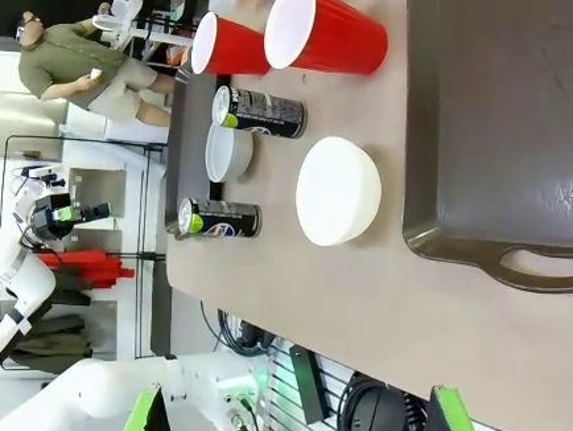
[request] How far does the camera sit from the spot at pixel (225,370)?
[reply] 96.1 cm, roughly.
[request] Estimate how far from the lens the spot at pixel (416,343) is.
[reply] It's 42.9 cm away.
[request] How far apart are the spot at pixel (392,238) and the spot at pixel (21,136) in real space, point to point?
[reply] Best guess: 344.1 cm.
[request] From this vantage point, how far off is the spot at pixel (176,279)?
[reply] About 106.4 cm.
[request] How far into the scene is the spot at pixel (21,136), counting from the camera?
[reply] 315.4 cm, roughly.
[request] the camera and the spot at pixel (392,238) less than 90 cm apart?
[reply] yes
